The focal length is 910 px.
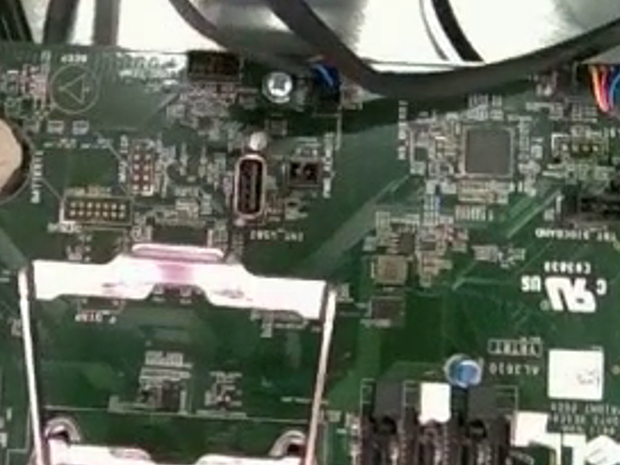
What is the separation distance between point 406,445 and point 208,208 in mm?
73

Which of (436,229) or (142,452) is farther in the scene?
(436,229)

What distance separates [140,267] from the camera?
21.5cm

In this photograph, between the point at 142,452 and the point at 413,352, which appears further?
the point at 413,352

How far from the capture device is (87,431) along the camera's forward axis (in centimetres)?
21.2

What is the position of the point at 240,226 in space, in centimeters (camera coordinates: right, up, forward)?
(-1.7, 0.1, 22.0)

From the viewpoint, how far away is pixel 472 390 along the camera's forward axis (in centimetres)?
20.3

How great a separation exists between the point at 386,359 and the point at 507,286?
34 mm

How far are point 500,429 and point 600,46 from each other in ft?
0.303

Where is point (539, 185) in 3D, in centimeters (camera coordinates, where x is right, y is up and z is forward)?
(5.5, 1.1, 22.8)

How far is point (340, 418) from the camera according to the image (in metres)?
0.217

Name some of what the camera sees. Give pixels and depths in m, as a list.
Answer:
- green motherboard (514,204): 0.227 m
- cpu cover (169,279): 0.215 m

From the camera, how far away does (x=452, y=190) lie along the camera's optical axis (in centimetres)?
22.6

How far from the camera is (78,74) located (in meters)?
0.221

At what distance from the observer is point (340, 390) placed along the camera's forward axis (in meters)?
0.218

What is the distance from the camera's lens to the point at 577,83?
0.719 ft

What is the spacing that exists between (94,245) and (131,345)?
0.085 feet
